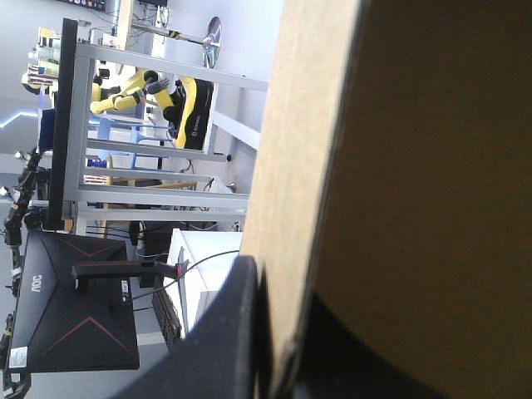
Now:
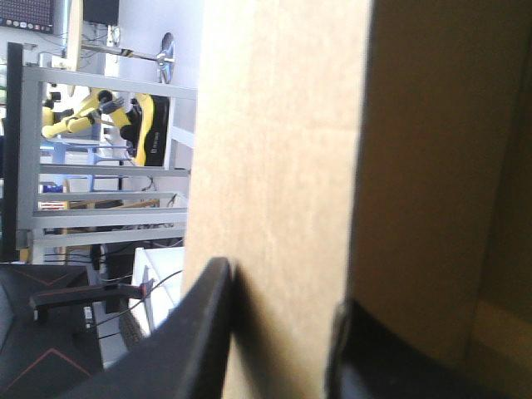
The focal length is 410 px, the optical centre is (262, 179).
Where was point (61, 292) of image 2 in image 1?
[101, 264]
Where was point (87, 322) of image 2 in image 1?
[123, 295]
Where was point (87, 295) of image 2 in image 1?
[125, 270]
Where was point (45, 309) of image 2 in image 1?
[85, 279]
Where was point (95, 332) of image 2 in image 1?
[130, 305]
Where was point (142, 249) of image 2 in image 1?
[179, 231]
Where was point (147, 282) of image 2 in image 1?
[182, 262]
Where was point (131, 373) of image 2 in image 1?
on the gripper
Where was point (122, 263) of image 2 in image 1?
[159, 242]
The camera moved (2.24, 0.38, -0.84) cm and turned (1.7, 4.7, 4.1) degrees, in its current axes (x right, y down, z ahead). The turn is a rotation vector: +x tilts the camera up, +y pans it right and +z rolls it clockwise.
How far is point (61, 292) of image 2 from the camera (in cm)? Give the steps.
Same point in image 1: (101, 264)
Lens distortion: small
Without the rotation = (101, 264) rotated by (-1.7, -4.7, -4.1) degrees = (67, 293)
Disparity in x = 67 - 61 = 6 px, too small to triangulate
Estimated depth: about 148.5 cm
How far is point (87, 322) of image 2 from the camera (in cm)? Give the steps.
Same point in image 1: (123, 295)
Lens distortion: small
Without the rotation = (123, 295) rotated by (-1.7, -4.7, -4.1) degrees = (92, 323)
Disparity in x = 92 - 87 = 5 px, too small to triangulate
Estimated depth: about 150.4 cm
